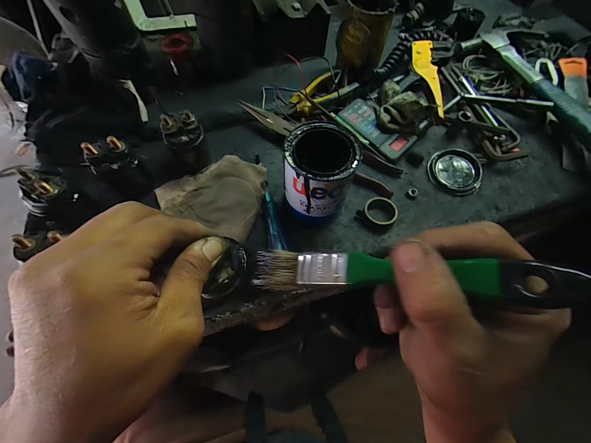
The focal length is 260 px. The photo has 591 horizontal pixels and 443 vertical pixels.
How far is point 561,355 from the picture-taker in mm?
1134

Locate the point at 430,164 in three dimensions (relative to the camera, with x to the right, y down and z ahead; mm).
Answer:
(208, -88, 400)

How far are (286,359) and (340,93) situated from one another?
2.802ft

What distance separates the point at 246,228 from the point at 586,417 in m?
1.541

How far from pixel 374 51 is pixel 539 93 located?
285 millimetres

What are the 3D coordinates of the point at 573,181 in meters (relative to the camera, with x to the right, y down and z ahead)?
(0.423, -0.060, 0.395)

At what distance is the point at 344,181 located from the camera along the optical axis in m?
0.275

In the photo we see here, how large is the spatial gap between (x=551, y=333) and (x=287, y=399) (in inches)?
37.28

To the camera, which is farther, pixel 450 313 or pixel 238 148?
pixel 238 148

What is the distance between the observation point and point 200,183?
36.8 centimetres

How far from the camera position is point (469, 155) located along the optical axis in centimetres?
39.7

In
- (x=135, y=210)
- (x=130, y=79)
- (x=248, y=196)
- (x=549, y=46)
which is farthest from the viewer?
(x=549, y=46)

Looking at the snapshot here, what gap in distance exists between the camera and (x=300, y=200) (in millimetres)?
307

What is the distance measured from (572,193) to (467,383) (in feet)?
1.399

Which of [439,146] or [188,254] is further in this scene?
[439,146]

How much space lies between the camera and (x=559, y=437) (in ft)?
3.531

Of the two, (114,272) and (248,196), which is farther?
(248,196)

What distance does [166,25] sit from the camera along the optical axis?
505mm

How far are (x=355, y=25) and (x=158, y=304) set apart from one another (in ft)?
1.496

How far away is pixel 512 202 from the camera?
1.230ft

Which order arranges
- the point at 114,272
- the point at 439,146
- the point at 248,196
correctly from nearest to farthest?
1. the point at 114,272
2. the point at 248,196
3. the point at 439,146

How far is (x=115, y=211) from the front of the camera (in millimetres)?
144

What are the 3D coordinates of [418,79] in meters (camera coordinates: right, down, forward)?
(0.204, -0.236, 0.431)
